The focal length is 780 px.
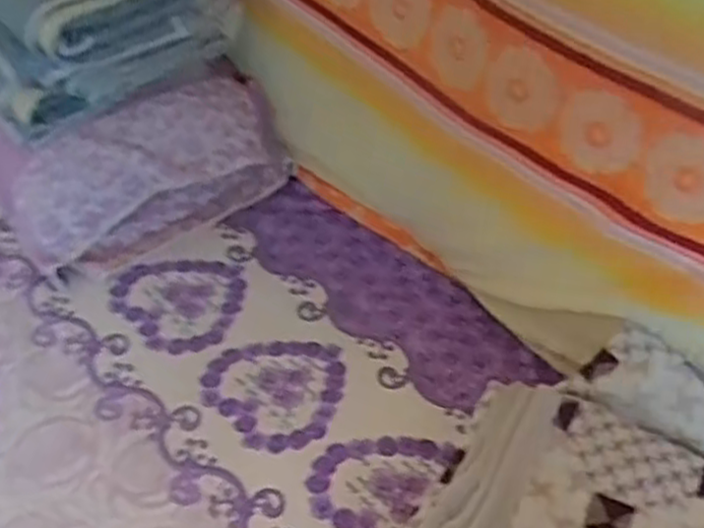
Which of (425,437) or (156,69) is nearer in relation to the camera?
(425,437)

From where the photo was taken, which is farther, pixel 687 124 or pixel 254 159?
pixel 254 159

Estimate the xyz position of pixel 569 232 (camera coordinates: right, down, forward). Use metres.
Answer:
(0.248, -0.035, 0.882)

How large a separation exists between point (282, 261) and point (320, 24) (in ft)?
1.184

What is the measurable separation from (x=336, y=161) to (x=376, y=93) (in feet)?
0.647

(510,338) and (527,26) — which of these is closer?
(527,26)

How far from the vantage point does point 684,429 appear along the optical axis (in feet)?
2.675

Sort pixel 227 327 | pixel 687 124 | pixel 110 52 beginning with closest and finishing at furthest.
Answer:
1. pixel 687 124
2. pixel 110 52
3. pixel 227 327

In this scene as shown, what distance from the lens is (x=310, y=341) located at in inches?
42.71

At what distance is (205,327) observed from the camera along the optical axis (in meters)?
1.074

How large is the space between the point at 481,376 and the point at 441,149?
0.308 m

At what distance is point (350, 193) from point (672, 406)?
0.600 metres

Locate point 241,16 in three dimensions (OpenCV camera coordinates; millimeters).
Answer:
(-153, -344, 1090)

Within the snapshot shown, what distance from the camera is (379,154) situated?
3.653 ft

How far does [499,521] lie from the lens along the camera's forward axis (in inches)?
29.34

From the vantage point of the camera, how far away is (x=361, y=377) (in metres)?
1.030

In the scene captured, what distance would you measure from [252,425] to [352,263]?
1.036 ft

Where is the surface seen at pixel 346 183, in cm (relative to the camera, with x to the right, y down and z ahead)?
(-0.9, -12.8, 124.3)

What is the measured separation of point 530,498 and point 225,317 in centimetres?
50.5

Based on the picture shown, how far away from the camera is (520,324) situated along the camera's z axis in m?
1.046

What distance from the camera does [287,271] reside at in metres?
1.189

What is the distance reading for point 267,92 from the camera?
119.0 cm

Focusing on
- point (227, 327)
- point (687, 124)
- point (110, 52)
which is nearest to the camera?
point (687, 124)
